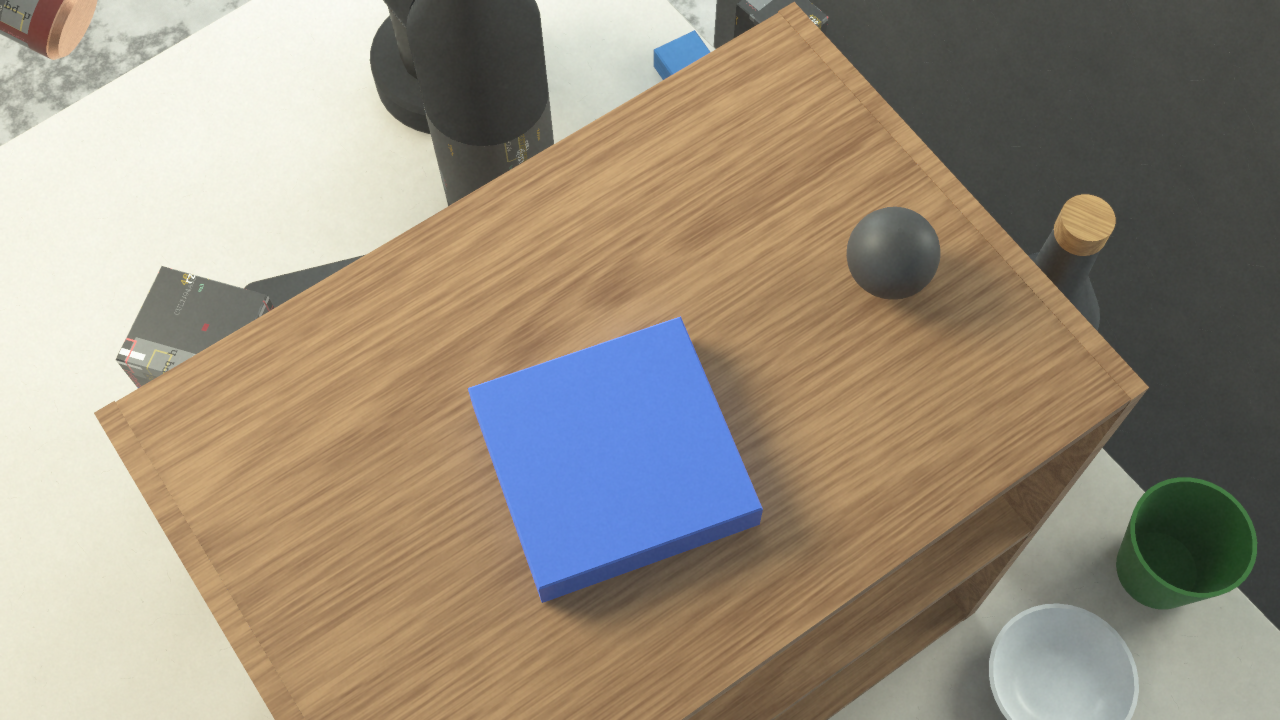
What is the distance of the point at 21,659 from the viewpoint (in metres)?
1.03

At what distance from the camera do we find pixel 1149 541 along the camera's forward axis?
1056mm

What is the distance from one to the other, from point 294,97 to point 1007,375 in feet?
2.43

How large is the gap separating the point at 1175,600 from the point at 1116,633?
0.148 ft

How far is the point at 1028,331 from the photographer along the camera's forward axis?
0.69m

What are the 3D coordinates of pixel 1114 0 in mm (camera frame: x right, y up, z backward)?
(385, 292, -1202)

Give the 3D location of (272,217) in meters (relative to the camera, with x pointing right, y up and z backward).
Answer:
(-0.291, 0.113, -1.175)

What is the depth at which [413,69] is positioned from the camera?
1.18 metres

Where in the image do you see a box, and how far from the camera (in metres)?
(614, 458), 0.642 metres

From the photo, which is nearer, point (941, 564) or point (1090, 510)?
point (941, 564)

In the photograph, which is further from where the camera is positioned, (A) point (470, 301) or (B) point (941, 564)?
(B) point (941, 564)

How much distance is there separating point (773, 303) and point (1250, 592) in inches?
42.84

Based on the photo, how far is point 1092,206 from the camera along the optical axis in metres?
0.83

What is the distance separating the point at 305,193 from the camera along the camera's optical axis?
1.18m

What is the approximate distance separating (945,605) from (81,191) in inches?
29.25

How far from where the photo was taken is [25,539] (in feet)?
3.50

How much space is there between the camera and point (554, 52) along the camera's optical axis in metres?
1.24

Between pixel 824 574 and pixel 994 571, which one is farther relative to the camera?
pixel 994 571

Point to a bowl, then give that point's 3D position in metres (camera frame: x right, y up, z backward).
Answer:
(1062,667), at (0.291, -0.211, -1.019)
